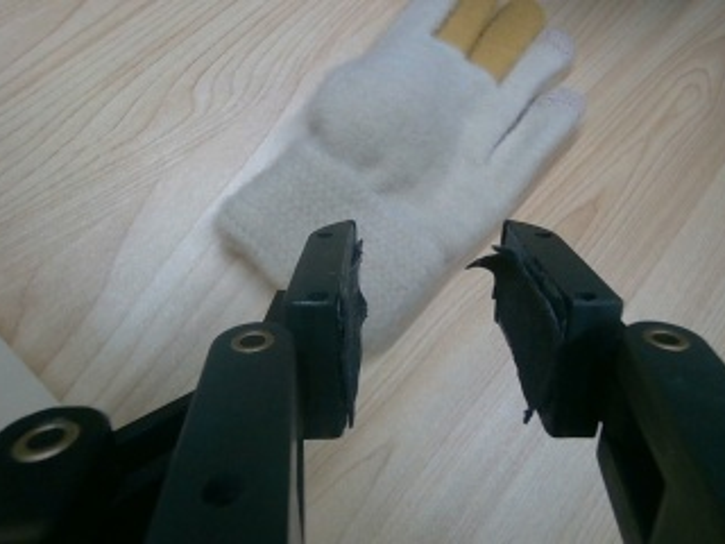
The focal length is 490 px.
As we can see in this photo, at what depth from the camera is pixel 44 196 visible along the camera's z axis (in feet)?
0.630

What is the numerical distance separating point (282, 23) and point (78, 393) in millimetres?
180

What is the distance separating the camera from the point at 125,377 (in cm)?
17.3

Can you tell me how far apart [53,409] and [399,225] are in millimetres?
139

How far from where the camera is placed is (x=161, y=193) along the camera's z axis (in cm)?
19.8

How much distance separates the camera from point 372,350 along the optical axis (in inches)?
7.19

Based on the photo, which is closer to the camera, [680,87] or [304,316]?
[304,316]

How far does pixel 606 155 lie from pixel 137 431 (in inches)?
9.18

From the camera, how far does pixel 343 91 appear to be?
186 mm

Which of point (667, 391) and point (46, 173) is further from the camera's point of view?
point (46, 173)

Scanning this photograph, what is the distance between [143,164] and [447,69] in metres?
0.132

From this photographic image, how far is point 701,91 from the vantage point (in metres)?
0.253

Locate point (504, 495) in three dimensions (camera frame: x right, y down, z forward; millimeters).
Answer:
(51, 80, 173)

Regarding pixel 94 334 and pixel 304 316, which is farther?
pixel 94 334

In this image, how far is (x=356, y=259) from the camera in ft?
0.334

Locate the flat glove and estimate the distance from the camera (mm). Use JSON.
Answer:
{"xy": [415, 148], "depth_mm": 192}

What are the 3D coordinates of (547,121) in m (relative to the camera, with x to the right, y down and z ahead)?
(0.084, -0.069, 0.218)

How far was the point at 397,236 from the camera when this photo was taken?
18.5 centimetres
